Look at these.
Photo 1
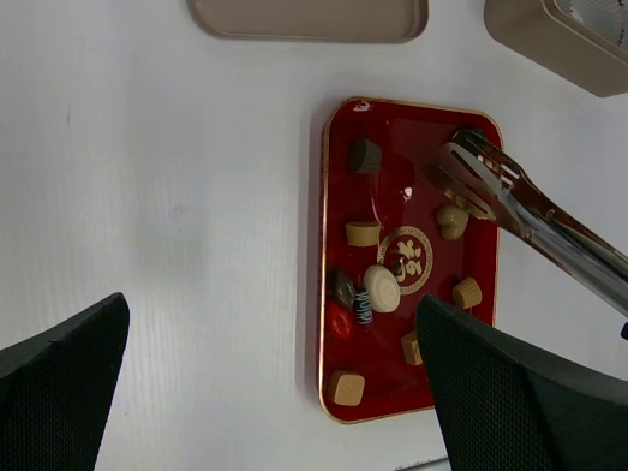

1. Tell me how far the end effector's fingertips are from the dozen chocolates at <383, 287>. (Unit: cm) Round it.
23
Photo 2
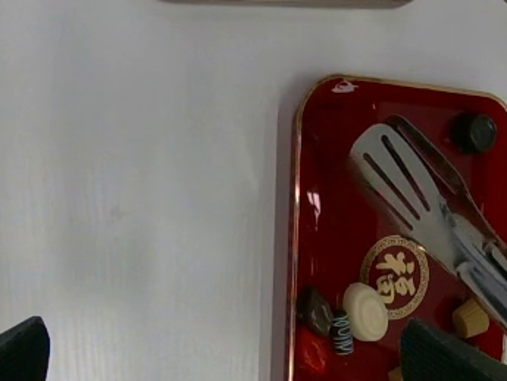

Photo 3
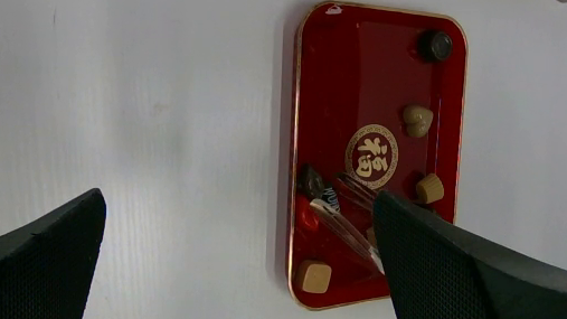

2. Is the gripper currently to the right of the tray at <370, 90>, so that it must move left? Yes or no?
No
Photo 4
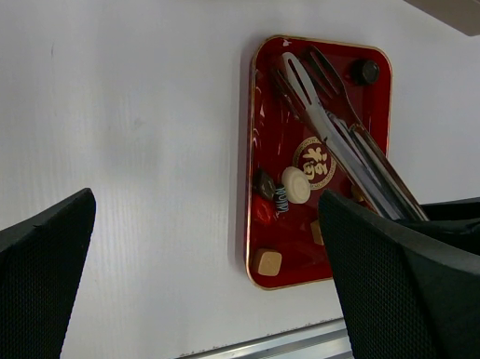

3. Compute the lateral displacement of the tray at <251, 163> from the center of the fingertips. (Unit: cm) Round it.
right 4
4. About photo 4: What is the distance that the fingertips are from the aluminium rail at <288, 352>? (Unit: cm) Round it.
32
